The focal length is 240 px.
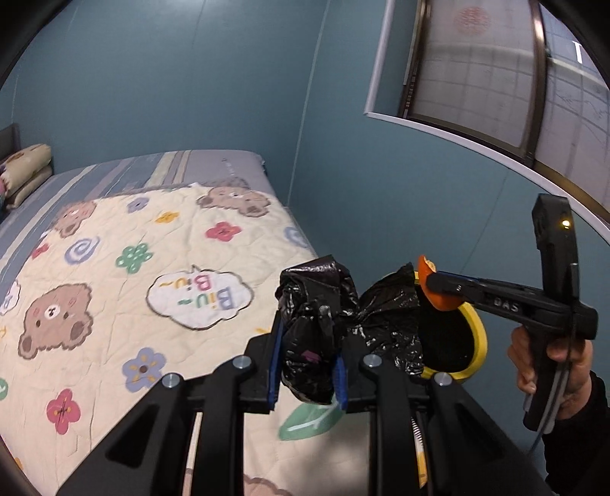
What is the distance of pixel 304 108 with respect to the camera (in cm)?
147.1

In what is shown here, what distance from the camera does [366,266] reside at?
97.4cm

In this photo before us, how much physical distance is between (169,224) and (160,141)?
1.25 metres

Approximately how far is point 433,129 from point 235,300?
715mm

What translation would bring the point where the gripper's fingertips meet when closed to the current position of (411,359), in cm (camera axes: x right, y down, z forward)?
(7.3, 3.4, 0.6)

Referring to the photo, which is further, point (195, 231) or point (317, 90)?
point (317, 90)

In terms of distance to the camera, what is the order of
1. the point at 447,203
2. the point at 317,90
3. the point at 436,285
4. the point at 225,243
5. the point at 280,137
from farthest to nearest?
the point at 280,137, the point at 317,90, the point at 447,203, the point at 225,243, the point at 436,285

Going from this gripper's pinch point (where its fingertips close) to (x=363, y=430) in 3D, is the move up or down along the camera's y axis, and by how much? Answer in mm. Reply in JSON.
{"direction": "down", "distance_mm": 181}

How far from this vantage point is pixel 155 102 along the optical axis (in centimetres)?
108.1

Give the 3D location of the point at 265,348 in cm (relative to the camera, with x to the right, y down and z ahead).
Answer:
(-1.6, 3.5, 8.7)

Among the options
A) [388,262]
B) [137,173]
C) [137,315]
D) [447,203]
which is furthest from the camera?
[137,173]

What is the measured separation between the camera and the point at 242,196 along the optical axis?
0.69 meters

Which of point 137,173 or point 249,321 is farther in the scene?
point 137,173

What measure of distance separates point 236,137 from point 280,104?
402 mm

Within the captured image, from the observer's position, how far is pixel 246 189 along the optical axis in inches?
30.95

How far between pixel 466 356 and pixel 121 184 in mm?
1429

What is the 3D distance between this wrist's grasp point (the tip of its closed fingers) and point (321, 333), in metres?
0.04

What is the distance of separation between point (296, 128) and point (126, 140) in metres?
1.29

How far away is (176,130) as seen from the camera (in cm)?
127.2

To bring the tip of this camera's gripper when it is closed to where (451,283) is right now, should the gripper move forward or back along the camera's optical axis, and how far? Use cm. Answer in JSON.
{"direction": "forward", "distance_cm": 5.7}

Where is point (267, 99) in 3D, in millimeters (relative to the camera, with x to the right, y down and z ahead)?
(-265, -1123, 1350)

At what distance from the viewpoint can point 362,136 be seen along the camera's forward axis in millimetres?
910

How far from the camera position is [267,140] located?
1.55 metres

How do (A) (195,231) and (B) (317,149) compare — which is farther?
(B) (317,149)

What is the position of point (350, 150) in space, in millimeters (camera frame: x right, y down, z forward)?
(218, -512, 1010)

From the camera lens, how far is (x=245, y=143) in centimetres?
151.6

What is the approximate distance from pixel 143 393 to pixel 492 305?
15.77 inches
